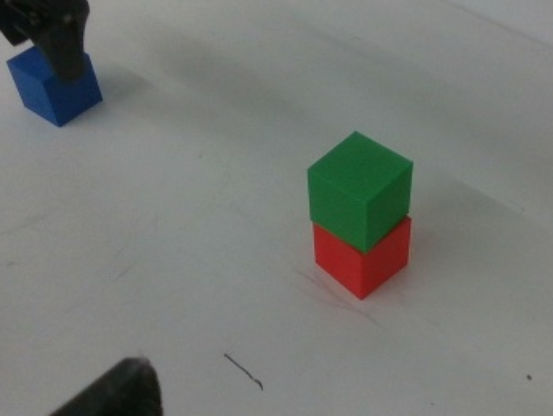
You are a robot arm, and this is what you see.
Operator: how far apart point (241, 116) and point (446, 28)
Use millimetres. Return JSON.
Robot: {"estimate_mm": 237}
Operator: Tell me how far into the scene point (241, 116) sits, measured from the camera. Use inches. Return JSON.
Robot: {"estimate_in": 25.8}
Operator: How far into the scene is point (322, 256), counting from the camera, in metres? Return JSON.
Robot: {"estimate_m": 0.529}
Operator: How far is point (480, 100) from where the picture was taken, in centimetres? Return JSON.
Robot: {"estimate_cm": 64.8}
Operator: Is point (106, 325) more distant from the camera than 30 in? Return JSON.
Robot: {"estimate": false}
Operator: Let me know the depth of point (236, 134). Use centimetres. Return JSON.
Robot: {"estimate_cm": 64.1}
